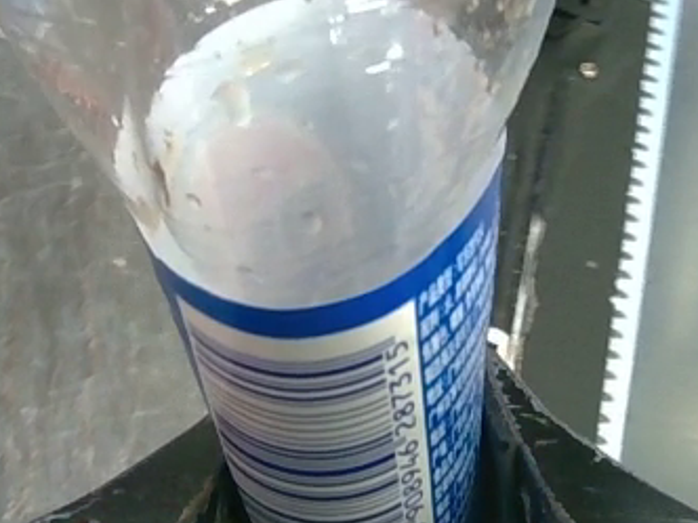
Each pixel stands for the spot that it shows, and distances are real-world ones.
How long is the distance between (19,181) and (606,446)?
0.301 metres

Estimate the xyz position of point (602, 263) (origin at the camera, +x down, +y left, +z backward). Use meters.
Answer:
(0.001, -0.132, -0.423)

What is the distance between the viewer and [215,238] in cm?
7.4

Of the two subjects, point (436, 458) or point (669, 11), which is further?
point (669, 11)

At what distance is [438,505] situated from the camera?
0.099m

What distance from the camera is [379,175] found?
0.073 m

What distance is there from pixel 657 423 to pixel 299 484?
0.361m

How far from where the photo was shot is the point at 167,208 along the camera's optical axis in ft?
0.247

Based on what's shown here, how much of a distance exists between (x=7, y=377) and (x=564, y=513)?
12.52 inches

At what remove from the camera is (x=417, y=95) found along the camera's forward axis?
74 mm

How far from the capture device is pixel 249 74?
73 millimetres

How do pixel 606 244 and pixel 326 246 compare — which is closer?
pixel 326 246

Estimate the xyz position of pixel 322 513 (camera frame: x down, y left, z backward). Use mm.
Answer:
(28, 3, -92)

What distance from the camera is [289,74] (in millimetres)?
72

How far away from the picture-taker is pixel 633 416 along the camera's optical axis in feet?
1.332

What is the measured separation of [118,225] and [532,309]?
20.1 cm

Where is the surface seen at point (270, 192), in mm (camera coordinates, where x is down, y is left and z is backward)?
(-6, 7, -73)

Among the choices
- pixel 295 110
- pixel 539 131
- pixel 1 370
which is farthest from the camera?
pixel 539 131

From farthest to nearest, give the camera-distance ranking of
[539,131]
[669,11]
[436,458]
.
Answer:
1. [669,11]
2. [539,131]
3. [436,458]

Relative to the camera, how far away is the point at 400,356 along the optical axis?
0.080 metres

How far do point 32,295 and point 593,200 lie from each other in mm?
279

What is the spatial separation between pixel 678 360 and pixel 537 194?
0.372ft
